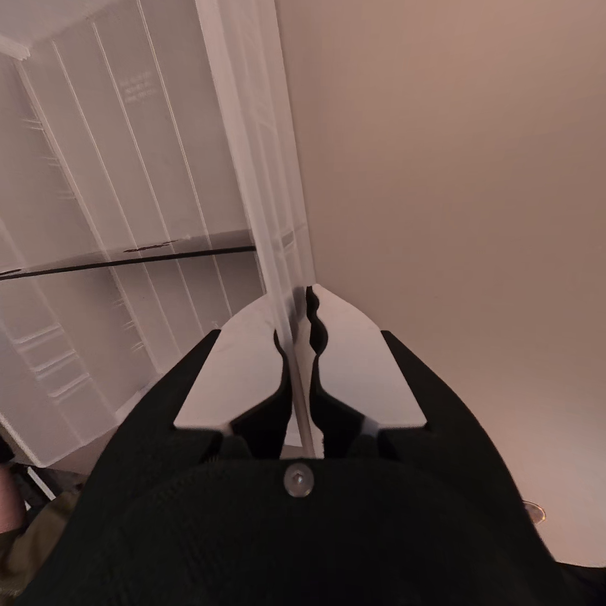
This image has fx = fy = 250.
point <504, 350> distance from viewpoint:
0.17 m
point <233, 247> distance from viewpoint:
0.18 m
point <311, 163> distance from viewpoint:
0.15 m
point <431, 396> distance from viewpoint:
0.07 m
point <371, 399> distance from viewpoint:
0.07 m
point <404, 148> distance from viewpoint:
0.14 m
